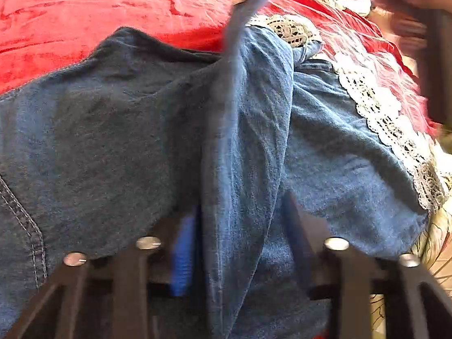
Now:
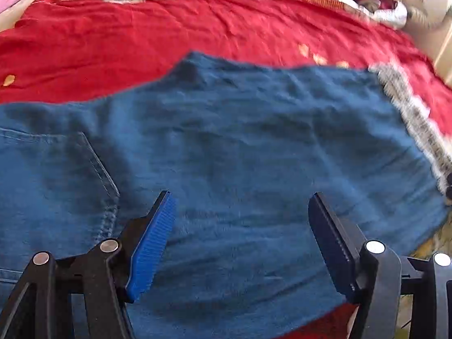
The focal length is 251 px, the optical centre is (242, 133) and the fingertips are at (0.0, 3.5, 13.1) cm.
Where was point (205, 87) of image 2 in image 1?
[131, 73]
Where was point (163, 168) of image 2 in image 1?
[83, 185]
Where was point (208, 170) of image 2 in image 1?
[140, 179]
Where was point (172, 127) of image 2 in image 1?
[85, 127]
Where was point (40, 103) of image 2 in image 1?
out of view
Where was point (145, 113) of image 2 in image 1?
[54, 111]
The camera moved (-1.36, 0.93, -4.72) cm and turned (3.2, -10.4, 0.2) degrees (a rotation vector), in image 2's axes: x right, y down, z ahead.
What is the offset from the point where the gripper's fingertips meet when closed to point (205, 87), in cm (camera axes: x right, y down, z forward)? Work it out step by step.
Match in image 1: (131, 73)
Lens distortion: too large to triangulate
Estimated depth ≈ 21.4 cm
Right of the camera ≈ -3.2 cm
Down from the camera ≈ -4.1 cm
From the fingertips = (right, down, depth) - fingertips = (-3.2, -4.1, 21.4) - (0.0, 3.5, 13.1) = (-3.2, -7.6, 8.3) cm
Between the fingers? no
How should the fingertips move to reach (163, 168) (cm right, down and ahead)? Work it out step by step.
Match in image 1: (83, 185)
Lens distortion: too large to triangulate
Estimated depth ≈ 15.4 cm
Right of the camera ≈ -5.0 cm
Down from the camera ≈ 2.2 cm
From the fingertips = (right, down, depth) - fingertips = (-5.0, 2.2, 15.4) - (0.0, 3.5, 13.1) = (-5.0, -1.3, 2.3) cm
Between the fingers? no
